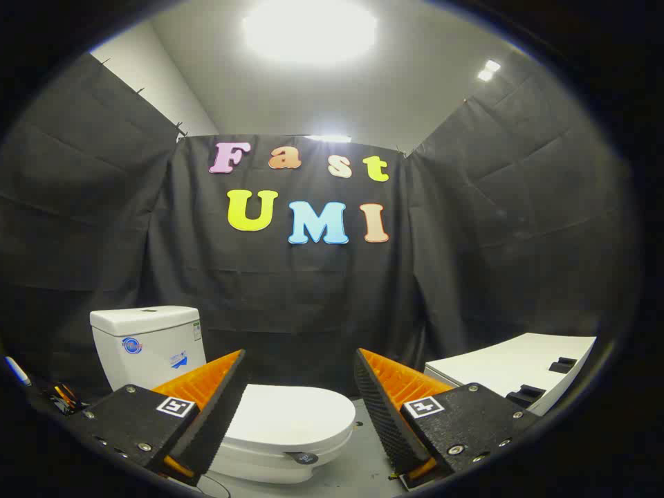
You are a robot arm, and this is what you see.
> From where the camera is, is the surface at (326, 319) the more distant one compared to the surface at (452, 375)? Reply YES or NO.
YES
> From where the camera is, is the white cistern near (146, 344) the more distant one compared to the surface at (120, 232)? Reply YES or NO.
NO
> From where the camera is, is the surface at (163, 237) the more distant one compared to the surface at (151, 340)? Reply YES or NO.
YES
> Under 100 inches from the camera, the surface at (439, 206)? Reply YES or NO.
YES
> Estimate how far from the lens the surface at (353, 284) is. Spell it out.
Fifty-two inches
